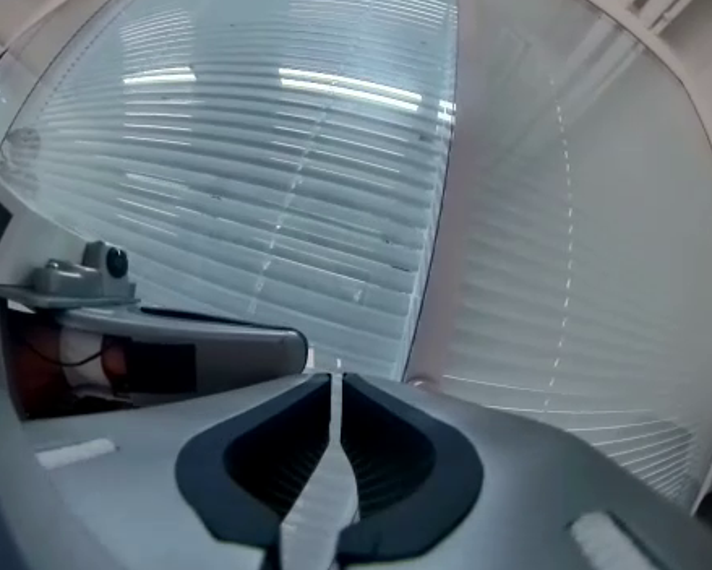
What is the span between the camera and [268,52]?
0.238 m

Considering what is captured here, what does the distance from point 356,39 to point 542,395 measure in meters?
0.500

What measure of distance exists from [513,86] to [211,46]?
451 millimetres

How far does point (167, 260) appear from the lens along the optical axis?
0.728 feet

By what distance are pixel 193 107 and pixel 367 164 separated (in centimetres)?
24.5

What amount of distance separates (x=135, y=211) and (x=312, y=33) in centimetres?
34.8

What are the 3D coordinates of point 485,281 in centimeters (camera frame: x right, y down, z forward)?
(12.8, -0.1, 22.9)

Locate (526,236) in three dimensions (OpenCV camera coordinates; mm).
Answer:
(184, -48, 234)

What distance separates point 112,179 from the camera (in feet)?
0.713

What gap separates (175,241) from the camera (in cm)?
22.4

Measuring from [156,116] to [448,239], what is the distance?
401mm

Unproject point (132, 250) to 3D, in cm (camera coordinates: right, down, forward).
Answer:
(-25.8, -3.3, 21.7)

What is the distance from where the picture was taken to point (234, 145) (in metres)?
0.232

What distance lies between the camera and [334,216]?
236mm

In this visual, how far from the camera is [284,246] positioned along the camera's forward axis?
23.2 centimetres

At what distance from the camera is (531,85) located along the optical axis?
0.241 metres

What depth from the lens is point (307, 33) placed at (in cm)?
24.3

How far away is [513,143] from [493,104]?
57mm
